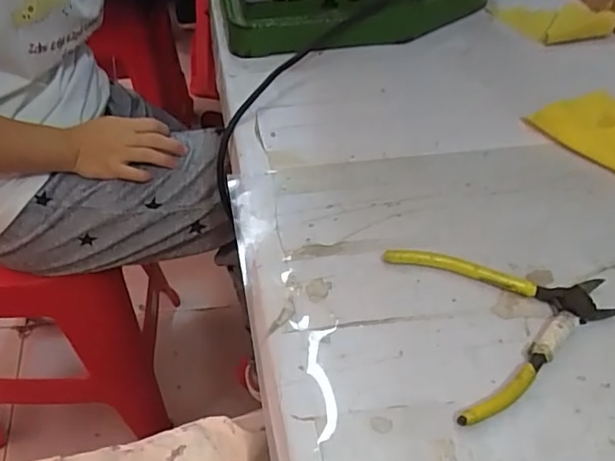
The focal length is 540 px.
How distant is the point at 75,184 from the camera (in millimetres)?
602

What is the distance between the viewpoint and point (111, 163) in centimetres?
59.6

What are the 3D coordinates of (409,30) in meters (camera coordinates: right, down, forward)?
(0.110, -0.222, 0.643)

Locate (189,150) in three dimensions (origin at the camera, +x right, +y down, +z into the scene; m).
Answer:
(-0.140, -0.093, 0.630)

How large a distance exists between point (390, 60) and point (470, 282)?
0.979 ft

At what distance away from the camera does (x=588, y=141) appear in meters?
0.543

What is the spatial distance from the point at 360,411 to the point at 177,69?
144.6 cm

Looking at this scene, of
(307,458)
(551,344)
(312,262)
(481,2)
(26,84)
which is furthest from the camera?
(481,2)

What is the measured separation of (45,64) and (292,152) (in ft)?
0.994

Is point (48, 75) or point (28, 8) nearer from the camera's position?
point (28, 8)

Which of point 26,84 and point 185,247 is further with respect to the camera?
point 185,247

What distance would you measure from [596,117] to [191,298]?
0.908 meters

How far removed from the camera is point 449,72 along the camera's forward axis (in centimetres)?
61.0

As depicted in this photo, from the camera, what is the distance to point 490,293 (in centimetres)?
40.6

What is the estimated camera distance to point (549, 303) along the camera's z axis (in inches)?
15.90

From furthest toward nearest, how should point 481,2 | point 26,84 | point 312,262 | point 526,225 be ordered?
point 481,2 → point 26,84 → point 526,225 → point 312,262

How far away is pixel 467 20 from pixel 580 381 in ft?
1.532

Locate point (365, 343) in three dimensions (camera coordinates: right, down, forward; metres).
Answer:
(0.038, 0.076, 0.368)

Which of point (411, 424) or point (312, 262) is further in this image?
point (312, 262)

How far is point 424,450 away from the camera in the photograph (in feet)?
1.066

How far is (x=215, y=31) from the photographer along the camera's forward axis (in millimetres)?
594

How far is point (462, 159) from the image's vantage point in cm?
50.7

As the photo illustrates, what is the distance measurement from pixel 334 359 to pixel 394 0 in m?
0.432
